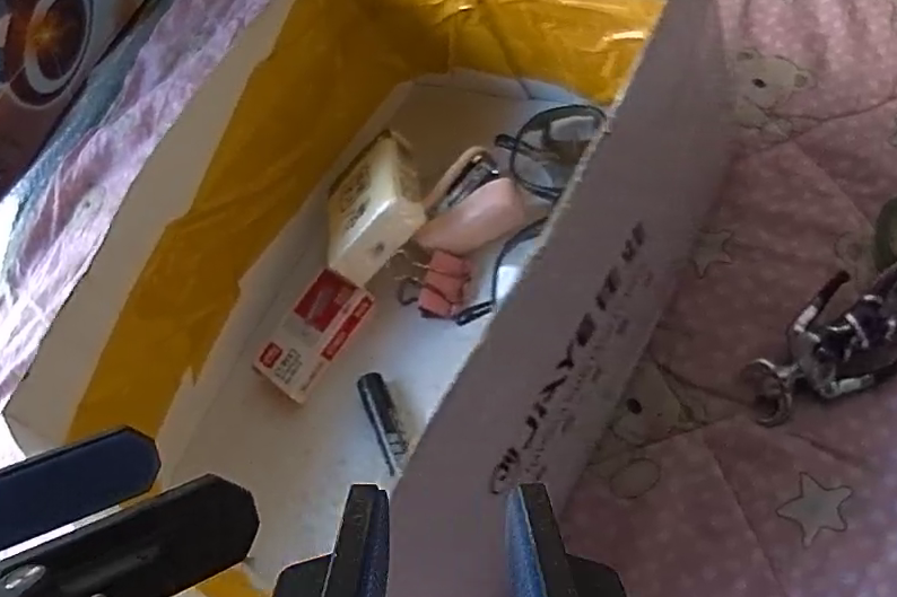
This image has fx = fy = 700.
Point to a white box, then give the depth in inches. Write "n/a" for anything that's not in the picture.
x=558, y=279, 8 inches
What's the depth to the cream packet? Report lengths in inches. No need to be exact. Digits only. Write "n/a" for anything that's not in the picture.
13
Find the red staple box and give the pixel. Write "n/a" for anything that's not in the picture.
x=315, y=335
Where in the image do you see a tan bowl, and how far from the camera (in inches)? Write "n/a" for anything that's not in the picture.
n/a
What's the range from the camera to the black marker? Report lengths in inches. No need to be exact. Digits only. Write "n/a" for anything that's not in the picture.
13
